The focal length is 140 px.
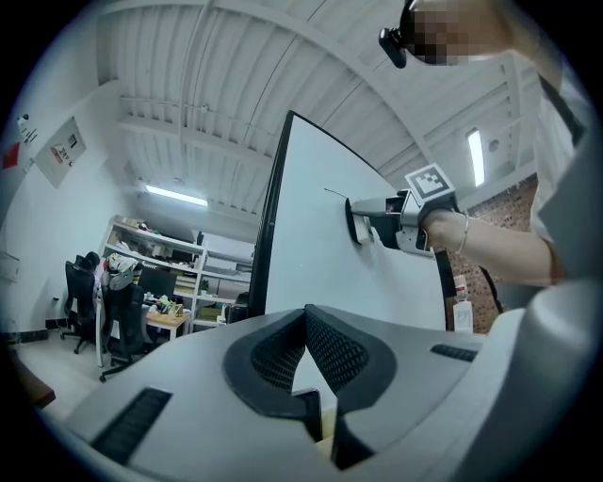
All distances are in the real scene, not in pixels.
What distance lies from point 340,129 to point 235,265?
10.169ft

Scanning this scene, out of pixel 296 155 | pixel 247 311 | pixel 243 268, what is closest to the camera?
pixel 247 311

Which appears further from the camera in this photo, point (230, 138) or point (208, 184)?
point (208, 184)

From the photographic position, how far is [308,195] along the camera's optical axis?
0.272 m

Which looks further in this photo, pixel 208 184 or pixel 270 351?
pixel 208 184

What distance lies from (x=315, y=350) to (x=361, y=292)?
0.206 m

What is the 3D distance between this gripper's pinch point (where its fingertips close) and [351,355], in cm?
5.4

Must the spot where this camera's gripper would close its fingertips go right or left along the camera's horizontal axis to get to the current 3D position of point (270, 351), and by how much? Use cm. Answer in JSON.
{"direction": "left", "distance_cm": 2.6}

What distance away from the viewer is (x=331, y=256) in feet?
0.816

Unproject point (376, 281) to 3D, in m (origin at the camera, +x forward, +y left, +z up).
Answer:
(0.301, -0.171, -0.096)

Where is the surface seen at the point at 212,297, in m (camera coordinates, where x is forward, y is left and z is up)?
(2.127, 1.559, -0.981)

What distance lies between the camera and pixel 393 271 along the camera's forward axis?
36.4 centimetres

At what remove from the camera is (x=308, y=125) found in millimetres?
402

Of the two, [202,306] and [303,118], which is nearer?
[303,118]

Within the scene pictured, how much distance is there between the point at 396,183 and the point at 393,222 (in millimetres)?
2392

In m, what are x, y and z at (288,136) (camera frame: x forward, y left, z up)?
(0.314, 0.035, 0.264)

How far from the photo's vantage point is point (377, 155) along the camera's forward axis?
5.392 feet

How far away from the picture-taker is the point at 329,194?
312 millimetres

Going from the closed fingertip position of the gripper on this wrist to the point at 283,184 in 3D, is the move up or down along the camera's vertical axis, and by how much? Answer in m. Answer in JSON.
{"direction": "up", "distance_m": 0.156}

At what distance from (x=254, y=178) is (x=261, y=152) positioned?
1.519 ft

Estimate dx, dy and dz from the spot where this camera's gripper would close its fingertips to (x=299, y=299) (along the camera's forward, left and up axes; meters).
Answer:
(0.079, 0.013, -0.029)

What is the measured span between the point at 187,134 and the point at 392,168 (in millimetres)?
2830

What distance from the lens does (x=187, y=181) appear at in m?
1.990

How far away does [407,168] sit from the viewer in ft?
5.625

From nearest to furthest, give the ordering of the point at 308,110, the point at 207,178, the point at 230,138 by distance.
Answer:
the point at 308,110, the point at 230,138, the point at 207,178

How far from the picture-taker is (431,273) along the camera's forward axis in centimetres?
63.7

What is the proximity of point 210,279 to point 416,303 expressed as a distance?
331.7 cm
